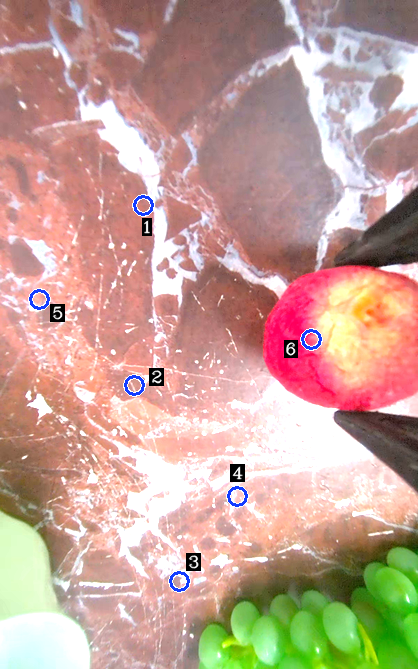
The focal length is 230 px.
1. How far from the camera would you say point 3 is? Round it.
0.15 m
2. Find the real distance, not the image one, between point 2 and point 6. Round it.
0.09 m
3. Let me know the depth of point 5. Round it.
0.11 m
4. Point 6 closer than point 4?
Yes
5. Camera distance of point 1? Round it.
0.11 m
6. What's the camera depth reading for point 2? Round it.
0.13 m
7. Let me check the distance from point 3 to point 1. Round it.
0.22 m
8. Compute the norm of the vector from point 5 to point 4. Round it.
0.15 m
